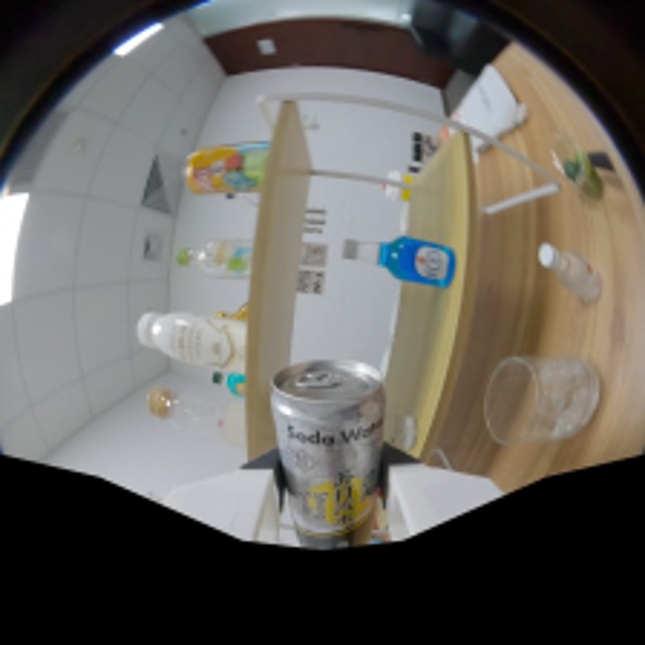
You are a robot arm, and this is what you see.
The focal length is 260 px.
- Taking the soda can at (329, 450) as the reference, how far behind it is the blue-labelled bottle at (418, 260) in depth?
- Around 111 mm
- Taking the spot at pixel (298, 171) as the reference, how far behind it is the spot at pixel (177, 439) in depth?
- Around 1053 mm
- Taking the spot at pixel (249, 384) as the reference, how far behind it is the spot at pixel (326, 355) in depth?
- Around 1904 mm
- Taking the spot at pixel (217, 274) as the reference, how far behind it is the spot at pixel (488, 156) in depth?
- Around 94 mm
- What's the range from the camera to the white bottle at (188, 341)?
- Around 216 mm
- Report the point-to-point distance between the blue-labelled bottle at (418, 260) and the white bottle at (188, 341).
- Around 220 mm
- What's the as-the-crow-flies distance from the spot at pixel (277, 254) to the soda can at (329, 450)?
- Around 182 mm
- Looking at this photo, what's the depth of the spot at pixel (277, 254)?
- Around 222 mm
